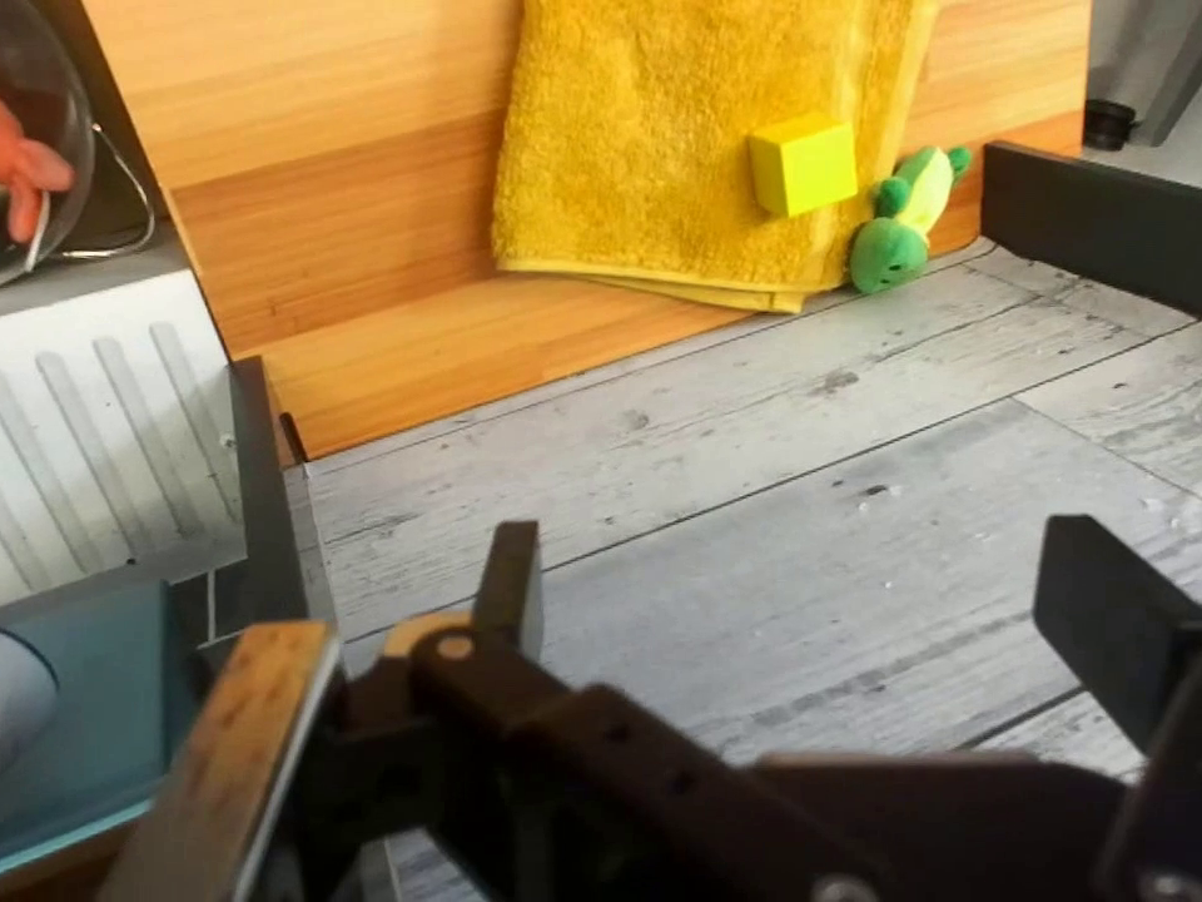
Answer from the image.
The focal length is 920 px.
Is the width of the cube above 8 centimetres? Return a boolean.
False
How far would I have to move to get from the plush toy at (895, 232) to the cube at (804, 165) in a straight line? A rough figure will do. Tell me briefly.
Close to 6 centimetres.
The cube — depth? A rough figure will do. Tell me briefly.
35 centimetres or so.
